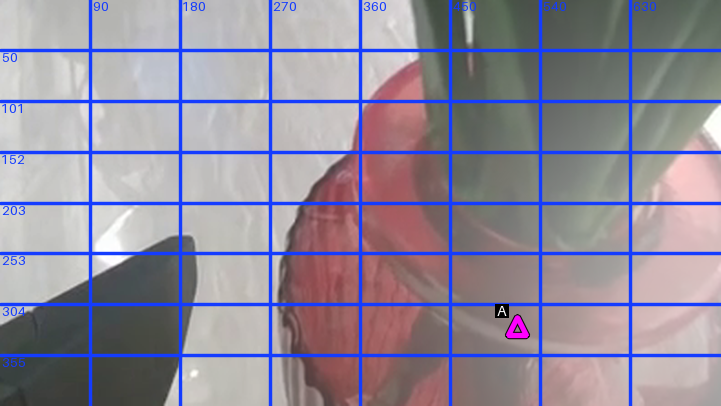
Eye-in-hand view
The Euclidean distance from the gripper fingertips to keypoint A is 2.0 inches.
